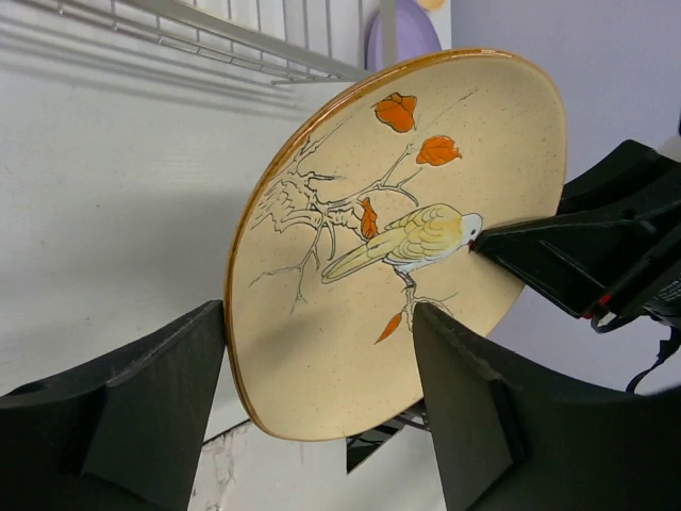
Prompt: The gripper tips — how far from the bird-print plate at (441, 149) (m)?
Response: The fingertips are 0.085 metres from the bird-print plate at (441, 149).

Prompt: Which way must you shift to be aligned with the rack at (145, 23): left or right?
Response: The answer is left.

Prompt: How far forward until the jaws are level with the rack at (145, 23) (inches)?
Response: The rack at (145, 23): 9.0 inches.

